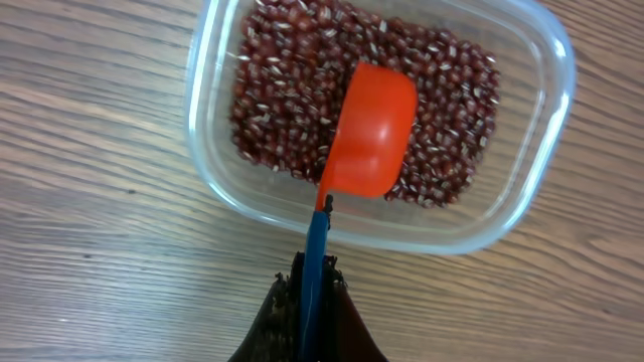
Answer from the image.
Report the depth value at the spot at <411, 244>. Somewhere near 23.2 centimetres.
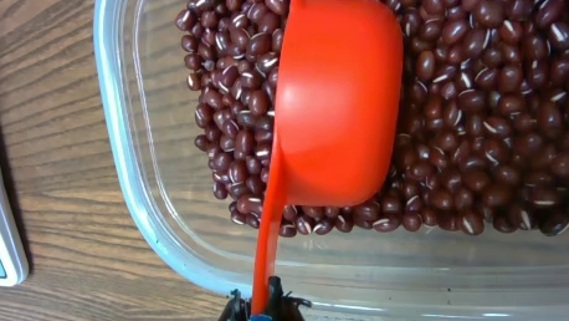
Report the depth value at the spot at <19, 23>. Somewhere near 24.5 centimetres.
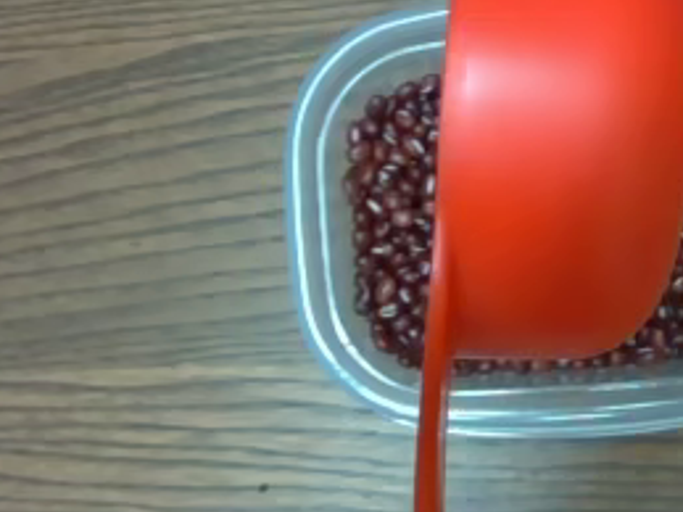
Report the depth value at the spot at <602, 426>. Somewhere near 21.7 centimetres.
